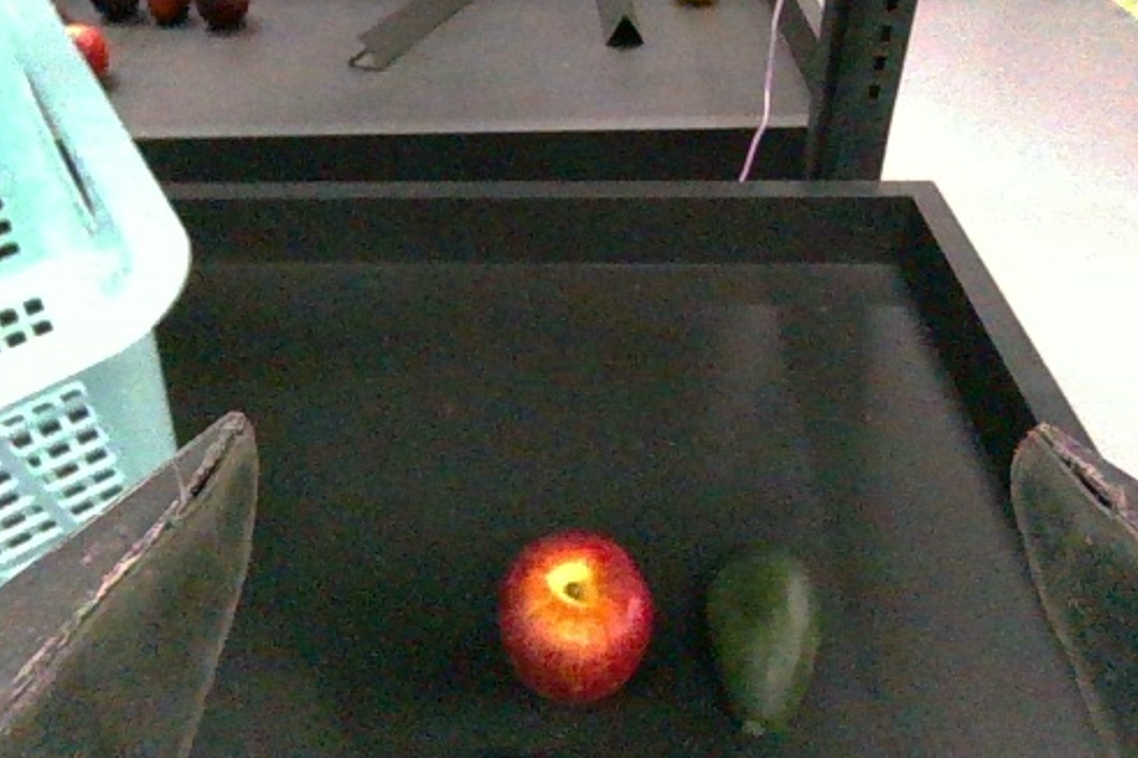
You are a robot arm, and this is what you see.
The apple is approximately 7.8 centimeters in width.
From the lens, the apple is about 45.5 centimeters away.
